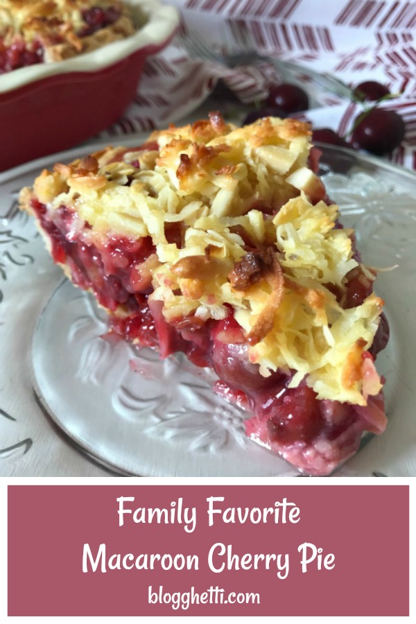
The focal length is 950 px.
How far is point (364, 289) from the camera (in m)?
0.276
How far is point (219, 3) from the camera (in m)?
0.512
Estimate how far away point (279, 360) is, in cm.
25.9
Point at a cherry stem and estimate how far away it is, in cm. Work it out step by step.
Pixel: (368, 111)
Edge pixels: (341, 137), (401, 91)
Span in pixels = sqrt((401 - 341)**2 + (137 - 91)**2) = 76 px
Physical span ~ 3.2 cm
Depth = focal length * physical span / span in pixels = 950 * 3.2 / 76 = 40.0 cm
